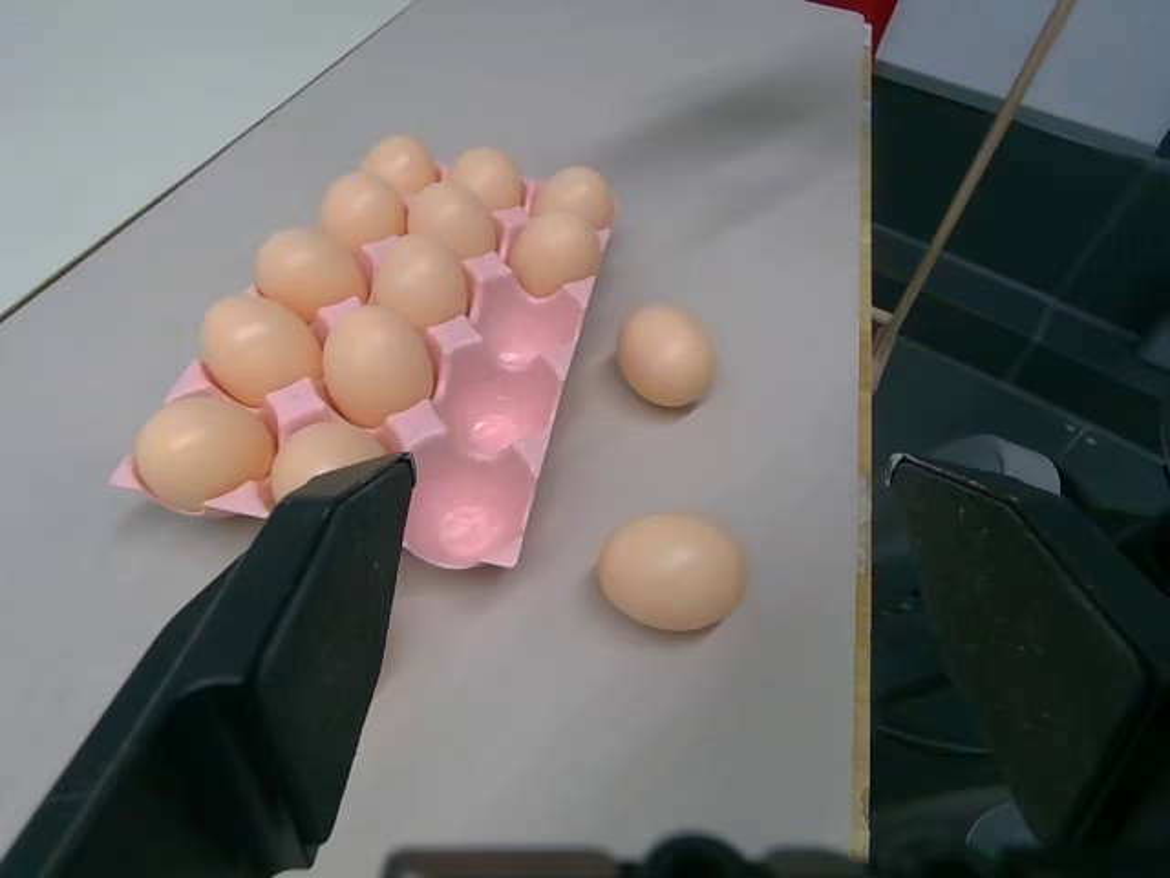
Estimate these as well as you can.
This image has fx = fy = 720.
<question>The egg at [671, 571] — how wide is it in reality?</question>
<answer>about 0.047 m</answer>
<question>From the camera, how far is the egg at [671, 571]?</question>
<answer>about 0.221 m</answer>
